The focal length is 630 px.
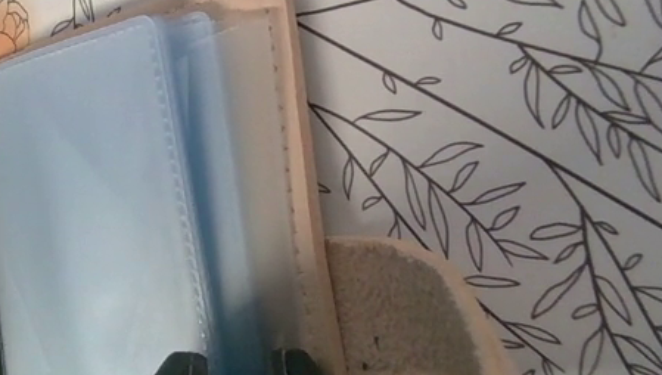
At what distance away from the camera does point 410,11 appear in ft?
0.285

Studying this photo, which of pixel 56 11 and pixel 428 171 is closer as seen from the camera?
pixel 428 171

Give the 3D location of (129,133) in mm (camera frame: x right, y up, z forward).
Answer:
(-33, 9, 100)

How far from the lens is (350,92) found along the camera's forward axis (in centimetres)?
9.2

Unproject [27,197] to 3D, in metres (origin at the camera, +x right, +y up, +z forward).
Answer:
(-0.057, -0.002, 0.112)

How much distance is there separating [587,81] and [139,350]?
0.261ft

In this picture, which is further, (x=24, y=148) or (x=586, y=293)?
(x=24, y=148)

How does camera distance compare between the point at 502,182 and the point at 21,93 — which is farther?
the point at 21,93

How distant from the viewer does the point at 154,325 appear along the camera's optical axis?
0.104 metres

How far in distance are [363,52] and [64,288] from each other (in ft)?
0.225

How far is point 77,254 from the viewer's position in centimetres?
10.9

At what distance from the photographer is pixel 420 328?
0.294ft

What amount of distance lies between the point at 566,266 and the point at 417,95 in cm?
2.8

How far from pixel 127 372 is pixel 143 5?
0.213 ft

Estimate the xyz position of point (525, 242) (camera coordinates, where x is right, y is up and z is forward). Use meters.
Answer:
(0.024, -0.007, 0.084)

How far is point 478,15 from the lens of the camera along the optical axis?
8.3cm

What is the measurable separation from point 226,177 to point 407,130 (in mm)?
28

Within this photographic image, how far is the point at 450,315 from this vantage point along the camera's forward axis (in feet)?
0.287

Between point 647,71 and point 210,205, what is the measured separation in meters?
0.060

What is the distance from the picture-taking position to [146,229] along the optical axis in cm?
10.2

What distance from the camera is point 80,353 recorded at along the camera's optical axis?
112mm
